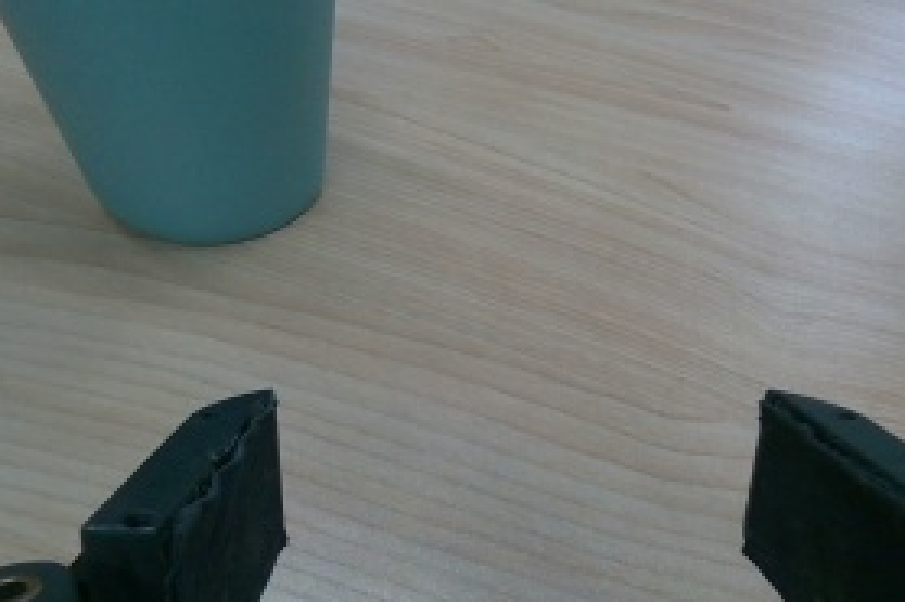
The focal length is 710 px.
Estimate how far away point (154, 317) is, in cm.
18.3
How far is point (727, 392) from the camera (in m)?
0.18
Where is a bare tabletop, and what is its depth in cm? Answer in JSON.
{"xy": [678, 209], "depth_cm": 22.9}
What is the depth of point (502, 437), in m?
0.17
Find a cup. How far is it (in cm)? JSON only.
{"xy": [180, 105], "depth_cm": 16.2}
